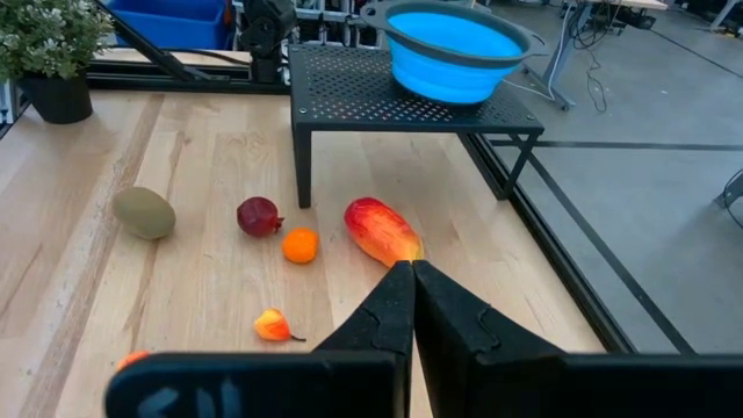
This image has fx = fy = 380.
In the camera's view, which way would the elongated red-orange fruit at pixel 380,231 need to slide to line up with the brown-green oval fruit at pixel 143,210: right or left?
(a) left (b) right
(a) left
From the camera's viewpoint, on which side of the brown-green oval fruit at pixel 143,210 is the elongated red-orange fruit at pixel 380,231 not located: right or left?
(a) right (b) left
(b) left
